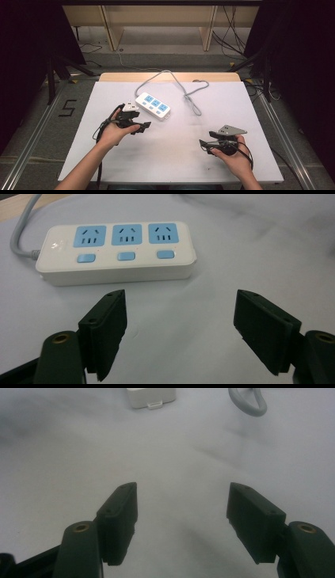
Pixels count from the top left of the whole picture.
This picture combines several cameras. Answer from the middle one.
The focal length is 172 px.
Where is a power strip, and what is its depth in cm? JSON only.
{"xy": [117, 254], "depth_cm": 18.7}
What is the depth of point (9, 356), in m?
0.158
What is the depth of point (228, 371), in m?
0.159
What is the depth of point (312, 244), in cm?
25.2
